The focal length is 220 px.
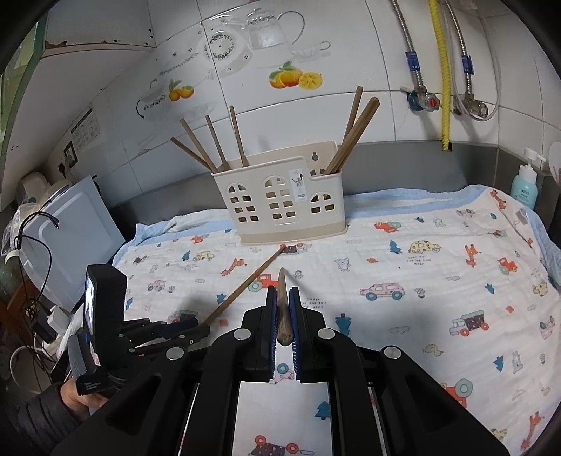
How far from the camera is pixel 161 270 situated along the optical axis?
0.39 m

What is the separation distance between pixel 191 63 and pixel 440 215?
582 mm

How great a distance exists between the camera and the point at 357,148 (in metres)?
0.37

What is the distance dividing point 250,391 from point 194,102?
0.51m

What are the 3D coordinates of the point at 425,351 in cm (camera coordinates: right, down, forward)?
(14.9, 11.6, 16.1)

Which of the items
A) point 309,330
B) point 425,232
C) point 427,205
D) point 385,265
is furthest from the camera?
point 427,205

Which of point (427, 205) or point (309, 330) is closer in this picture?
point (309, 330)

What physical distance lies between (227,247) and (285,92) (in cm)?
32.4

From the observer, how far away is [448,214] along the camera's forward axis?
314mm

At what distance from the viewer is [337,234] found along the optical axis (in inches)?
13.84

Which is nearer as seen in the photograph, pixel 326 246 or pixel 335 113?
pixel 326 246

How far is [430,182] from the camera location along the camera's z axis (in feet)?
1.25

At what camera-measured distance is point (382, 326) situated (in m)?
0.20

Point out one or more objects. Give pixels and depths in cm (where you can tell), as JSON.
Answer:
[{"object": "white appliance", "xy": [70, 239]}, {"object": "holder", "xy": [281, 203], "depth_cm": 32.6}, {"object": "blue soap bottle", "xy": [524, 186]}]

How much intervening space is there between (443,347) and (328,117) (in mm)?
417

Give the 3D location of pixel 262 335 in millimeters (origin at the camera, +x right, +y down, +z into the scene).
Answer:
(-7, 39, 80)

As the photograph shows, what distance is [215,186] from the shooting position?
461 millimetres

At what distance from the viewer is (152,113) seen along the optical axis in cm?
38.6
